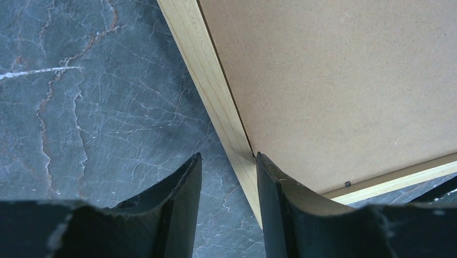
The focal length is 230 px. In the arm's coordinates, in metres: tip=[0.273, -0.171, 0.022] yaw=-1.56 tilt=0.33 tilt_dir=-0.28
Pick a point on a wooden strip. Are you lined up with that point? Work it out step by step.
Wooden strip: pixel (435, 169)
Where the gripper would land: (229, 158)
Error right in the picture ≈ 0.167 m
Error up in the picture ≈ -0.030 m
Picture right, in the arm's axes = (cos(yaw), sin(yaw)) = (cos(-1.56), sin(-1.56)) = (0.011, -1.000)
Picture up, in the arm's axes = (-sin(yaw), cos(yaw)) = (1.000, 0.011)
Move = error right * picture right + error up * picture up = 0.167 * (0.011, -1.000) + (-0.030) * (1.000, 0.011) = (-0.028, -0.167) m
New position = tip + move = (0.273, -0.171) + (-0.028, -0.167) = (0.245, -0.338) m
Distance to move = sqrt((-0.028)^2 + (-0.167)^2) = 0.169 m
Lined up (within 0.02 m)? 0.169 >= 0.02, so no
